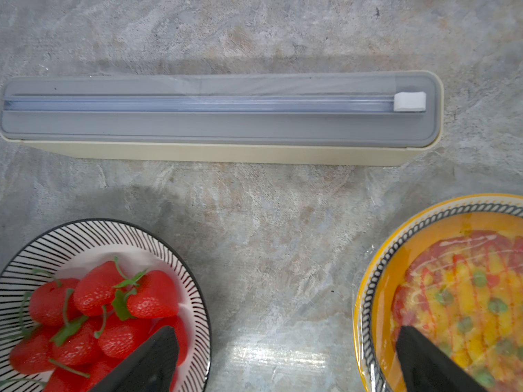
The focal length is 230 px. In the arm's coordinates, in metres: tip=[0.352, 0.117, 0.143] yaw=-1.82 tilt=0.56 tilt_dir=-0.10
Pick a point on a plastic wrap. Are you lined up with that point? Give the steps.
Plastic wrap: at (504, 278)
Where the gripper would land: (306, 275)
Offset right in the image ~ 0.166 m
Offset up in the image ~ 0.004 m
Image right, in the arm's axes = (cos(yaw), sin(yaw)) = (cos(-1.82), sin(-1.82)) = (-0.247, -0.969)
Image up, in the arm's axes = (-sin(yaw), cos(yaw)) = (0.969, -0.247)
Move = offset right * image right + offset up * image up = 0.166 * (-0.247, -0.969) + 0.004 * (0.969, -0.247) = (-0.037, -0.162) m
Target = tip + move = (0.352, 0.117) + (-0.037, -0.162) = (0.315, -0.045) m
Length of the move = sqrt((-0.037)**2 + (-0.162)**2) = 0.166 m
Lined up (within 0.02 m)? 0.166 >= 0.02, so no
